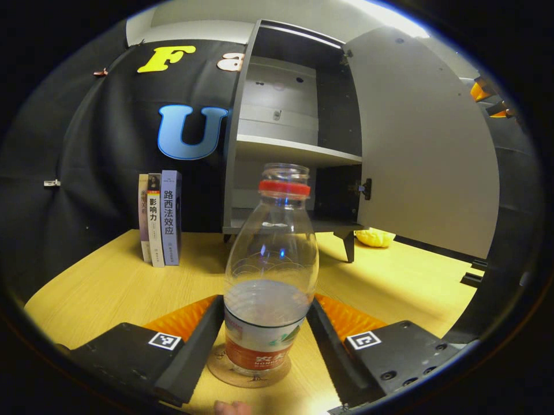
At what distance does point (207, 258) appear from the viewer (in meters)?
0.49

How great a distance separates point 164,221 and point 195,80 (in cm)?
78.7

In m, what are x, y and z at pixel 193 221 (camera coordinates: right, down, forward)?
(-0.359, 0.066, 0.738)

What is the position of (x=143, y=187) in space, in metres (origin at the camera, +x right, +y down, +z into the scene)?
(-0.307, -0.056, 0.346)

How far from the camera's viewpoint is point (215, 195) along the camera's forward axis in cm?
75.5

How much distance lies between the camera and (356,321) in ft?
0.28

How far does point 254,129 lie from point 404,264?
756 millimetres

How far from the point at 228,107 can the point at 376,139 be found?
2.133 feet

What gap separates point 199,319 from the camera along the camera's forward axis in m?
0.09

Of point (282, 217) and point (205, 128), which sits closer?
point (282, 217)

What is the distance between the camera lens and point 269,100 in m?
0.63

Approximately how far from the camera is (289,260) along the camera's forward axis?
101mm

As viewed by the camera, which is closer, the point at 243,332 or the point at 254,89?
the point at 243,332

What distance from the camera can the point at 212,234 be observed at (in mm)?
743

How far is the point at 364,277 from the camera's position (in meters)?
0.41

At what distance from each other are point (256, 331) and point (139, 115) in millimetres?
935

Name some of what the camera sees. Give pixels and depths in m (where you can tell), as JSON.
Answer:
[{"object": "desk", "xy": [97, 287]}, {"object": "bottle", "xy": [272, 276], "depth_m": 0.100}, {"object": "coaster", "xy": [249, 381]}, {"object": "cabinet", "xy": [295, 132], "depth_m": 0.684}]

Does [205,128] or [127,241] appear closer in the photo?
[127,241]
